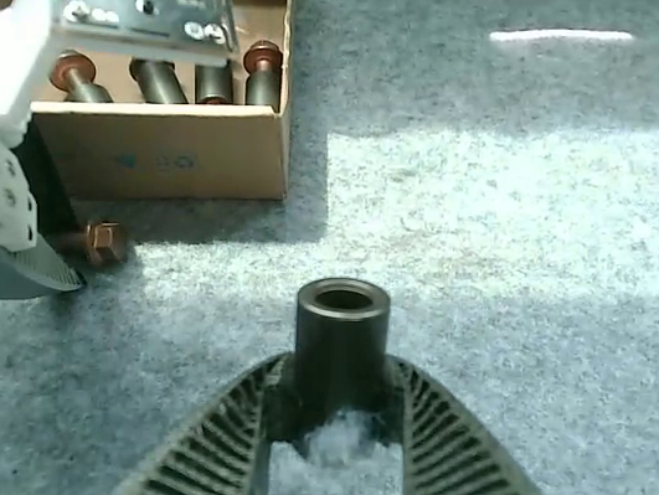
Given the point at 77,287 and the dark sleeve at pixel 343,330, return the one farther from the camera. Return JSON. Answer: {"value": "point at 77,287"}
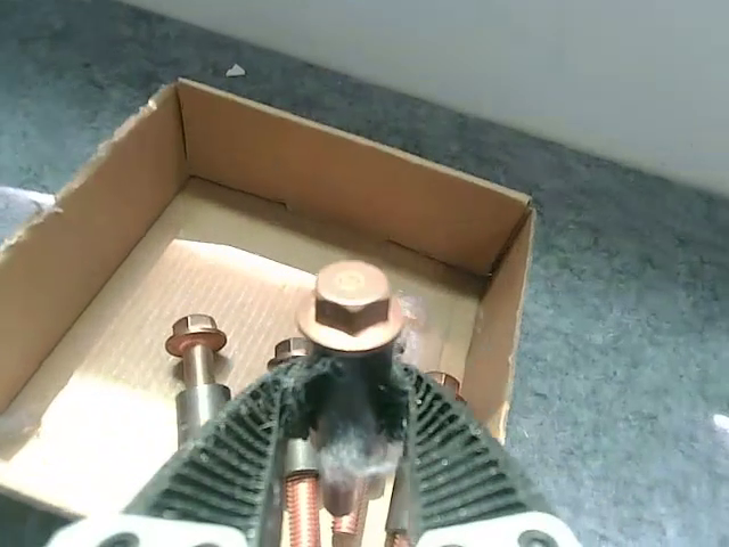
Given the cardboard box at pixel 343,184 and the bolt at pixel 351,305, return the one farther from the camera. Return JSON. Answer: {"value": "cardboard box"}
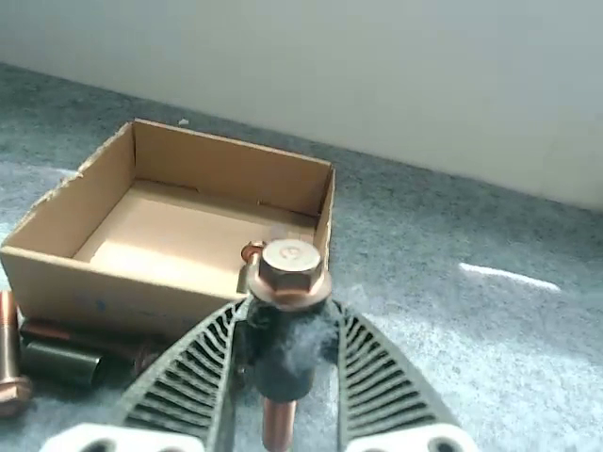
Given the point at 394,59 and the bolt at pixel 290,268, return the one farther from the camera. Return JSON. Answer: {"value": "point at 394,59"}
